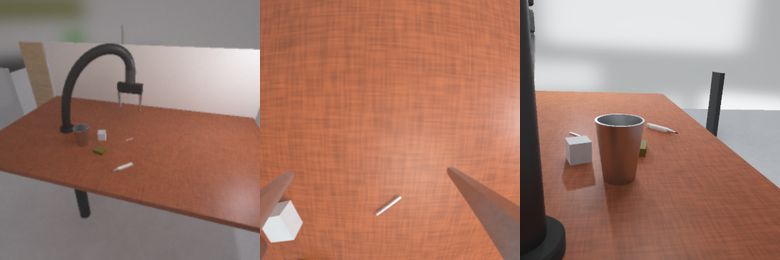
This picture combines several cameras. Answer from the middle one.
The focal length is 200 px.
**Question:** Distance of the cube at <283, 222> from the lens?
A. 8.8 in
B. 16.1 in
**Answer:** A.

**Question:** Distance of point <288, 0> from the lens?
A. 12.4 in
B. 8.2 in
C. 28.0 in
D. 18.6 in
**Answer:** B.

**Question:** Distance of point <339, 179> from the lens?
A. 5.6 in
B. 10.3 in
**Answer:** B.

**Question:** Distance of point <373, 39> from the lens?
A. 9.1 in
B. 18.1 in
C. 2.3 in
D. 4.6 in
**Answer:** A.

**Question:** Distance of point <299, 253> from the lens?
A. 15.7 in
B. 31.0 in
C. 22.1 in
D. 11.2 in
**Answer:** D.

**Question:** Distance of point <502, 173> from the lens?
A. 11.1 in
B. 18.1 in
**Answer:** A.

